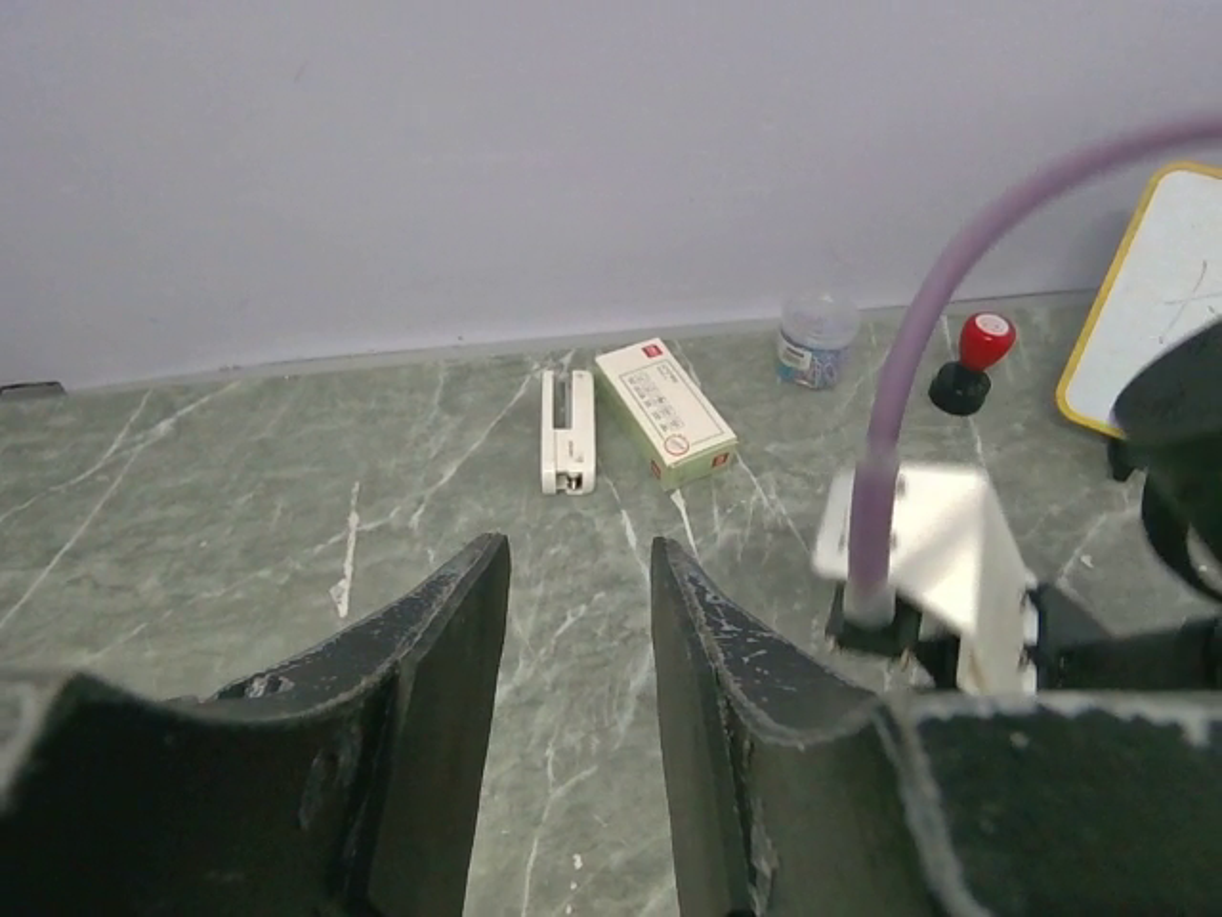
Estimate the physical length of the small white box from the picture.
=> 11.6 centimeters
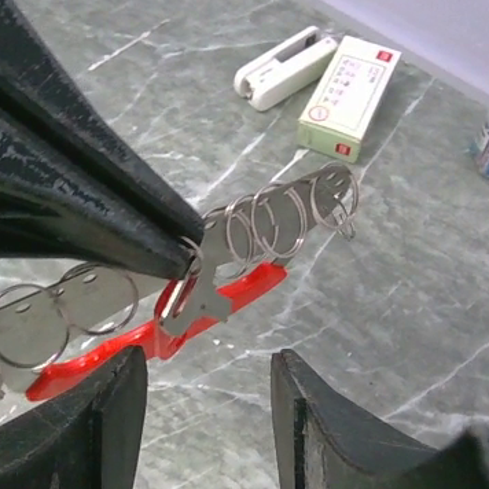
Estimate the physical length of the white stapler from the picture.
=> 10.4 centimeters
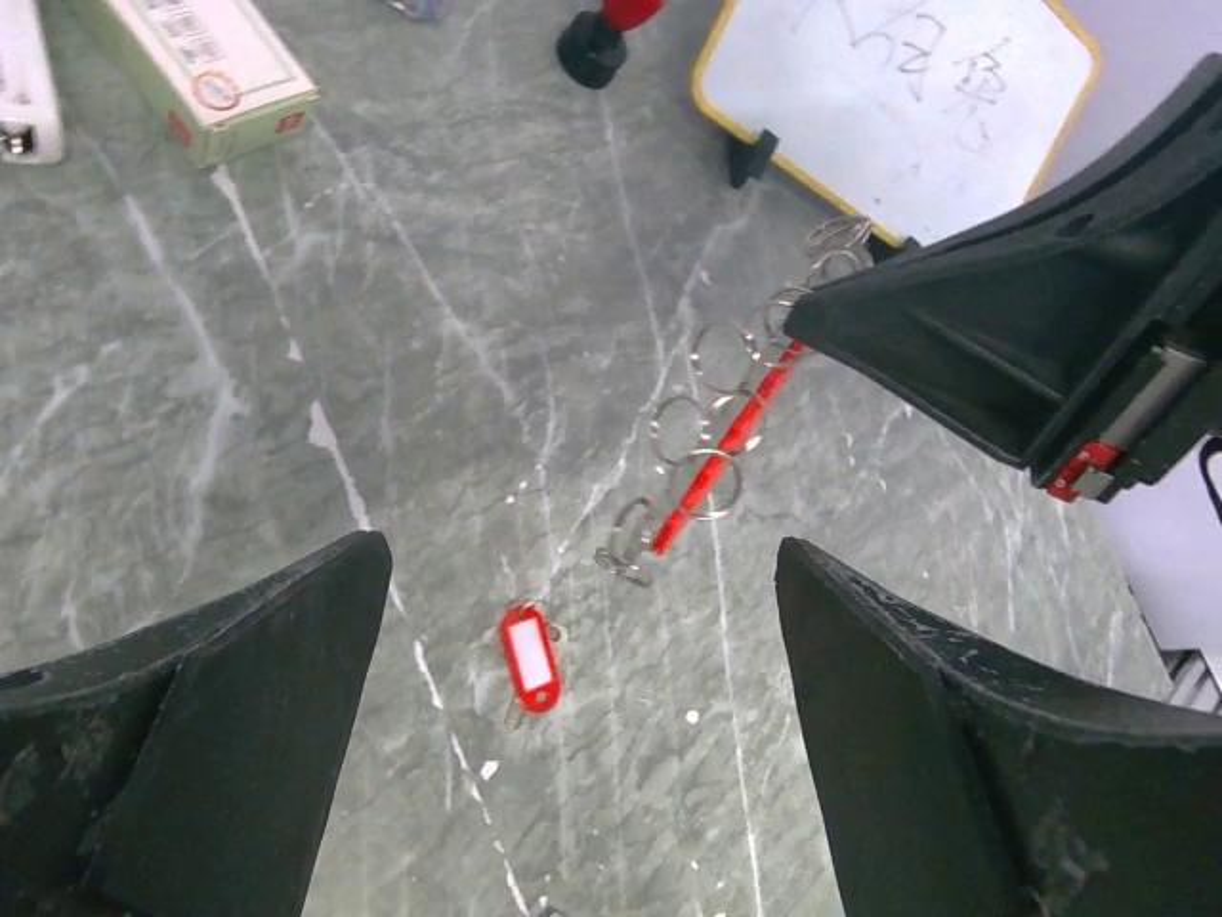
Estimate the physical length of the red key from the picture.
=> 4.9 centimeters
